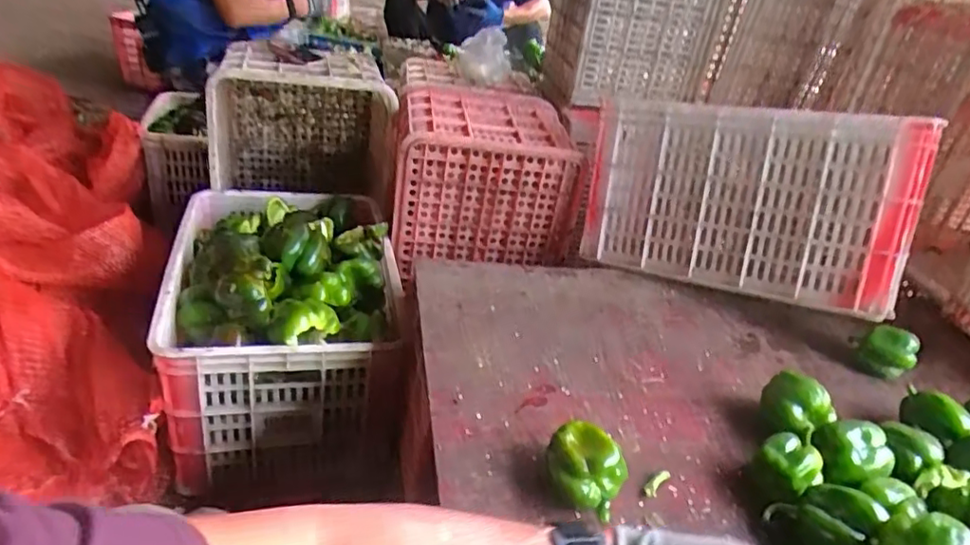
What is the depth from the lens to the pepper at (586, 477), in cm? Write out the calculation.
Edge pixels: (547, 445), (623, 485)
True span across the line of sight ≈ 8.8 cm
Span in the image = √((623 - 547)² + (485 - 445)²) = 86 px
Focal length ≈ 600 px
Depth = focal length × true span / span in the image = 600 × 8.8 / 86 = 61.4 cm
